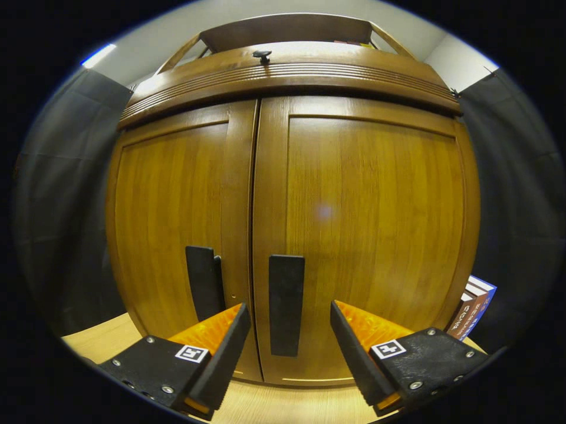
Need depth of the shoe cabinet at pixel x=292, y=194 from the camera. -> ~18.5 cm.
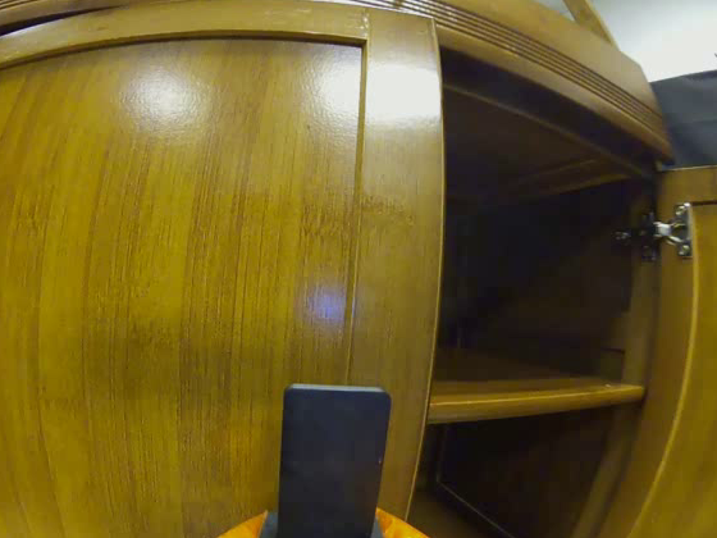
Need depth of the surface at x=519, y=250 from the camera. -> ~47.9 cm.
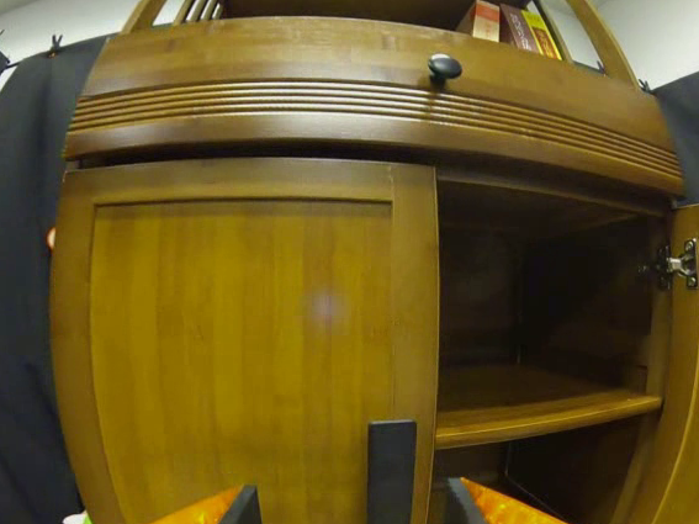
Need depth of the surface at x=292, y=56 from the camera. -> ~26.4 cm.
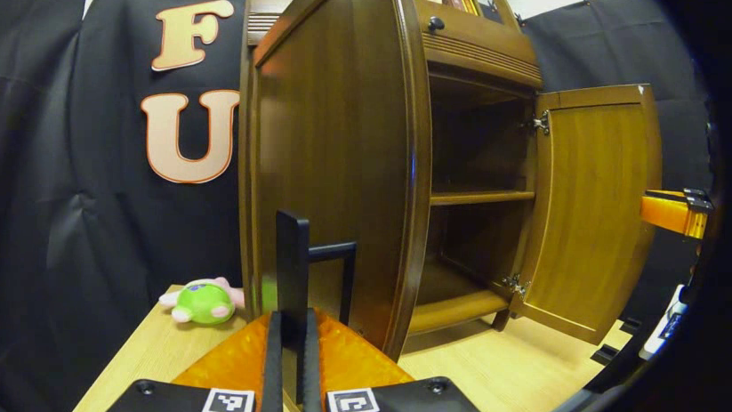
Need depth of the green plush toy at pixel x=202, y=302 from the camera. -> ~54.9 cm.
